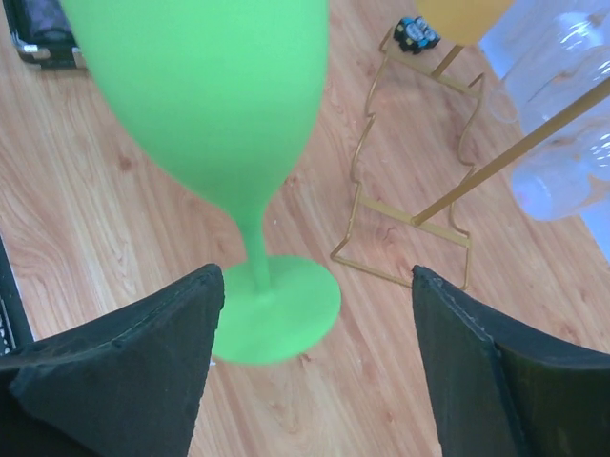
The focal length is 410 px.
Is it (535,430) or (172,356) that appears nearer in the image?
(535,430)

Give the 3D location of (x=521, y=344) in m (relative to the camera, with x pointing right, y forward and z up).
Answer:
(0.041, 0.075, -0.022)

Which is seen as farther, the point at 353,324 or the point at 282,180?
the point at 353,324

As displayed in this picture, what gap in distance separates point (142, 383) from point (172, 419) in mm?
21

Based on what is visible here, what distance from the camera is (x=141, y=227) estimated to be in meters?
0.408

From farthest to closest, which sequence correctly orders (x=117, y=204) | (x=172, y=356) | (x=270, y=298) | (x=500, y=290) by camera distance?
(x=500, y=290)
(x=117, y=204)
(x=270, y=298)
(x=172, y=356)

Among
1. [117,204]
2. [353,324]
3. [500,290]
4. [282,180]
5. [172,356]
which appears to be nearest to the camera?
[172,356]

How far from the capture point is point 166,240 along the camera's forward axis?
0.411 meters

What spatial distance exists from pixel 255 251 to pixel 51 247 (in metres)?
0.278

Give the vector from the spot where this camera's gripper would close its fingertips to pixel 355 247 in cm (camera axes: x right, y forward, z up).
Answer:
(5.4, 32.1, -0.4)

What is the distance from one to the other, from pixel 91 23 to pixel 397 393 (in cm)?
42.0

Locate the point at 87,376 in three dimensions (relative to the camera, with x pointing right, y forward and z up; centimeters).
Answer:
(-3.8, 7.3, -2.6)

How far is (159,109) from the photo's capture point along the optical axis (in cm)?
11.5

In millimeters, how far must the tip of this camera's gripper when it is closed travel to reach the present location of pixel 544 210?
281

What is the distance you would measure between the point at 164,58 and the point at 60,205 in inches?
13.56

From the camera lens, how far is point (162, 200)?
0.423m

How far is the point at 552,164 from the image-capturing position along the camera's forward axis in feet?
1.024

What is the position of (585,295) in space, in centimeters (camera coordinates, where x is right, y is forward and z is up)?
(40.3, 55.6, -9.7)

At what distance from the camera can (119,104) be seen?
122 millimetres

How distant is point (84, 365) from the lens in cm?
7.3

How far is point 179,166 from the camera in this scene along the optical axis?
5.22 inches

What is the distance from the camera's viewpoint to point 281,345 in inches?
7.26

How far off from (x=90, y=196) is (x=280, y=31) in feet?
1.163

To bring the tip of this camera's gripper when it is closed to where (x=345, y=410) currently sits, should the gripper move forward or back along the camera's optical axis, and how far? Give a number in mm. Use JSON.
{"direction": "forward", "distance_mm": 255}

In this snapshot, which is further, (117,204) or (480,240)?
(480,240)

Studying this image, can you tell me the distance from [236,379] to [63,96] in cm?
33.3

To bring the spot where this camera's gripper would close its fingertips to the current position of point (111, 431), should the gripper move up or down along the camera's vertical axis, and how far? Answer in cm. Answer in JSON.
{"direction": "down", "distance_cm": 2.2}
